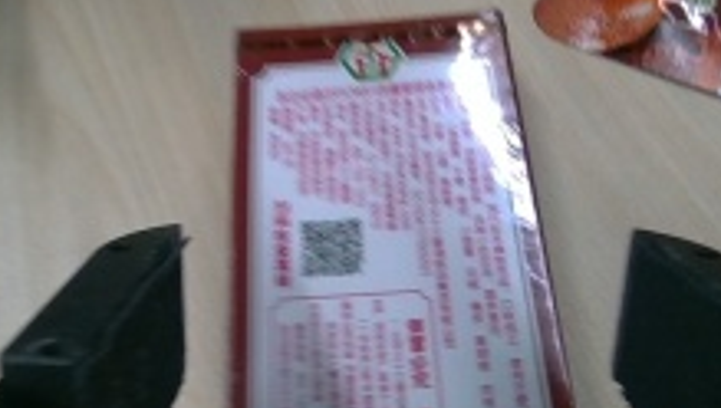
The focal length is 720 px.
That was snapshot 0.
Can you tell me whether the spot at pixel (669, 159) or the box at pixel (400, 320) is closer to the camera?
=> box at pixel (400, 320)
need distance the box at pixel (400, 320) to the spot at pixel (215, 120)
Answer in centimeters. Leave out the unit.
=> 7.7
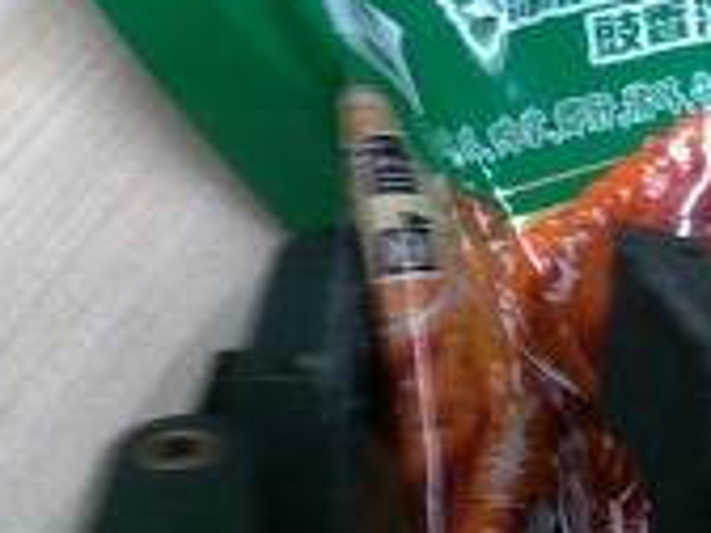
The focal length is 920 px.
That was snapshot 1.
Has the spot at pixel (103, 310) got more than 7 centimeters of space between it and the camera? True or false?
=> true
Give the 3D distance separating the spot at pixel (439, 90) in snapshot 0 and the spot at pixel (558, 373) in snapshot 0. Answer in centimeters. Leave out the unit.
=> 6.1
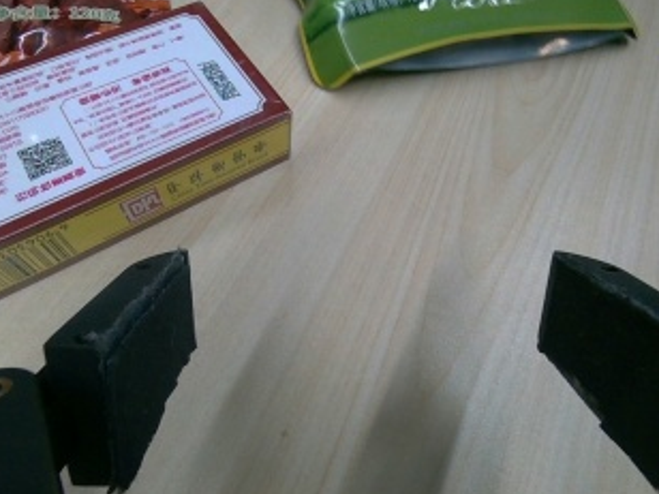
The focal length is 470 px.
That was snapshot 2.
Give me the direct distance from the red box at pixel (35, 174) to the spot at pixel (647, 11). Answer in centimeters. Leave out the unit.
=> 25.7
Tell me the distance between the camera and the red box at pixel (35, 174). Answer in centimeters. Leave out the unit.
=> 12.1
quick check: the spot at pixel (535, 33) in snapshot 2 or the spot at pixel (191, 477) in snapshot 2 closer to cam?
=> spot at pixel (191, 477) in snapshot 2
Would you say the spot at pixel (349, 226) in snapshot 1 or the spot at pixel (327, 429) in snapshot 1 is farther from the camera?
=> spot at pixel (349, 226) in snapshot 1
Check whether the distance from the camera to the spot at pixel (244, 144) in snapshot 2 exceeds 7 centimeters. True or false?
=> true
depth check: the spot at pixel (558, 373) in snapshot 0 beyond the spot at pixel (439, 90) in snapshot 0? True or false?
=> false
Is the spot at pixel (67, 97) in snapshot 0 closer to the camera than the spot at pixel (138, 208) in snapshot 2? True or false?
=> false
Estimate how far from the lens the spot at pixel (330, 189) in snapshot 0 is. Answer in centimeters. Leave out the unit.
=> 13.8
